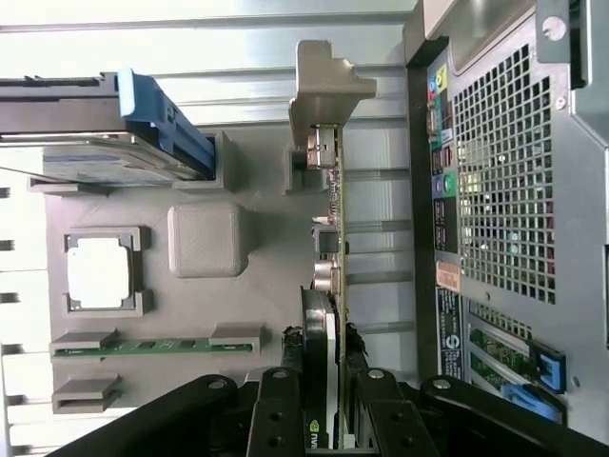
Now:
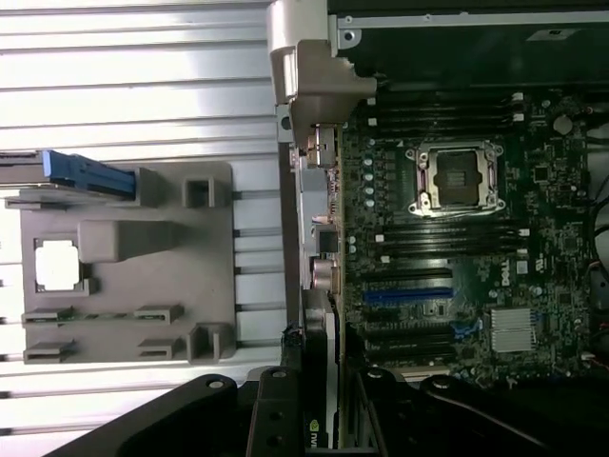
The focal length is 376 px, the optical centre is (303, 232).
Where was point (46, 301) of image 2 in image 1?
[81, 323]
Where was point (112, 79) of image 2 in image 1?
[172, 15]
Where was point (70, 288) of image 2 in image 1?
[117, 304]
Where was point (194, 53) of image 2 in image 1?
out of view
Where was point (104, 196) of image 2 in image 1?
[180, 171]
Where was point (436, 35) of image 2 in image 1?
out of view
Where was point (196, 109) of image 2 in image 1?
[288, 56]
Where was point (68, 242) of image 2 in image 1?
[114, 240]
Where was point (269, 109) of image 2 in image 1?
[389, 58]
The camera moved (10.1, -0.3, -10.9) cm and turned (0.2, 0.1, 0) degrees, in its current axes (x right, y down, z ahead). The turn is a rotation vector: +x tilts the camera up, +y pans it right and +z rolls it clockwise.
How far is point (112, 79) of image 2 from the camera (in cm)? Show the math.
In image 1: (172, 15)
Lens distortion: small
Without the rotation = (172, 15) rotated by (-0.2, -0.1, 0) degrees = (172, 17)
Disparity in y = 17 - 79 = -62 px
Pixels from centre = 17 - 232 = -215 px
Depth = (focal length * move down - pixels from centre * move ahead) / disparity = (376 * (-0.3) - (-215) * (-10.9)) / (-62) = (-112.8 - 2343.5) / (-62) = -2456.3 / (-62) = 39.6 cm
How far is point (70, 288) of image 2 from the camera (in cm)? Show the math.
In image 1: (117, 304)
Lens distortion: small
Without the rotation = (117, 304) rotated by (-0.2, -0.1, 0) degrees = (116, 305)
Disparity in x = 116 - 70 = 46 px
Pixels from centre = 116 - 303 = -187 px
Depth = (focal length * move right - pixels from centre * move ahead) / disparity = (376 * 10.1 - (-187) * (-10.9)) / 46 = (3797.6 - 2038.3) / 46 = 1759.3 / 46 = 38.2 cm
